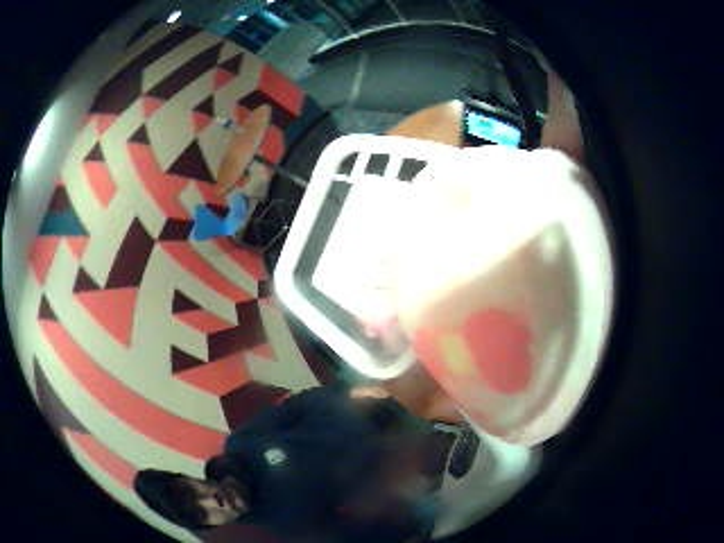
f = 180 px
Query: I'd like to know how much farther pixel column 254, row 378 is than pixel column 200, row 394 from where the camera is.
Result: 33.1 cm, approximately.
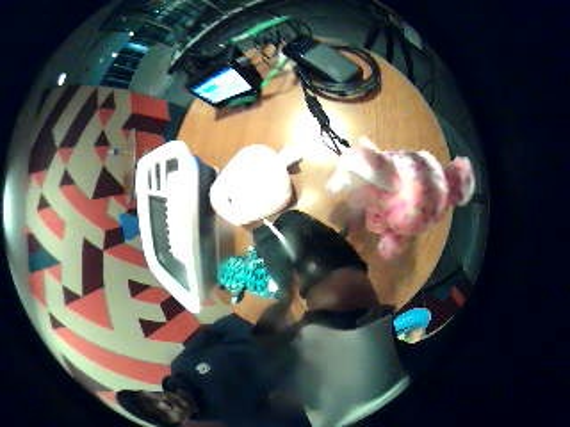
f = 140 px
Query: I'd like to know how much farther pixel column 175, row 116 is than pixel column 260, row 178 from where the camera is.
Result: 187.0 cm, approximately.
